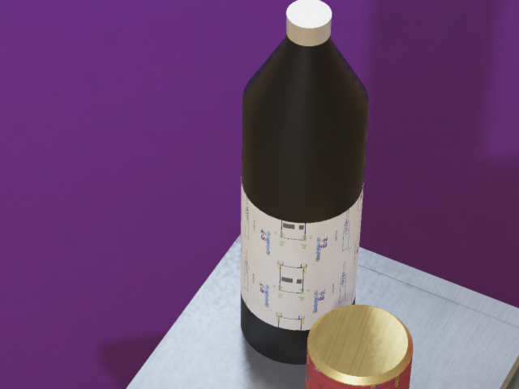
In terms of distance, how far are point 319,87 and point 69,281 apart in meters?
0.861

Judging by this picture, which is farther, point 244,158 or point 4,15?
point 4,15

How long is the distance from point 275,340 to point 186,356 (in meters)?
0.072

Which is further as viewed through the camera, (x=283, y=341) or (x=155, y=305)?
(x=155, y=305)

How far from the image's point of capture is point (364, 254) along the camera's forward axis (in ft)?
5.271

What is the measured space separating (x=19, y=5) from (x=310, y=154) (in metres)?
0.591

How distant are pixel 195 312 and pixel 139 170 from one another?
0.523 metres

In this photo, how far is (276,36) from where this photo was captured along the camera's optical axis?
77.99 inches

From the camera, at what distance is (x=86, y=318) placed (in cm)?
220.8

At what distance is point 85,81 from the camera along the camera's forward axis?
6.442 ft

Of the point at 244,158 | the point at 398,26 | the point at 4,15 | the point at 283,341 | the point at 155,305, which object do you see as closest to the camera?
the point at 244,158

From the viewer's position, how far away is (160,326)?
7.369ft

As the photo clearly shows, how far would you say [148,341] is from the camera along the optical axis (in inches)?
88.98

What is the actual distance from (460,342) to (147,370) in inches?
9.48

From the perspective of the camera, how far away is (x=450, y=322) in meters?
1.558

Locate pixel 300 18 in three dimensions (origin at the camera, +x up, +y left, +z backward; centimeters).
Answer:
(11.7, -2.7, -133.2)

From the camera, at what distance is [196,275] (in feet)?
7.223

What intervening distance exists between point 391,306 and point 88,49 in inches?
19.99

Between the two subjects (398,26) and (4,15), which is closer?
(4,15)

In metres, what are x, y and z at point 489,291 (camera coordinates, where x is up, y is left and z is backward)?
(-0.113, -0.268, -2.341)

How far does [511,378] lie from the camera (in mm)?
1541

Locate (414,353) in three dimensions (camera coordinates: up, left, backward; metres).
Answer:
(-0.122, -0.119, -1.535)

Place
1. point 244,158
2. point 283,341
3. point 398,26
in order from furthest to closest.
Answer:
point 398,26 > point 283,341 > point 244,158
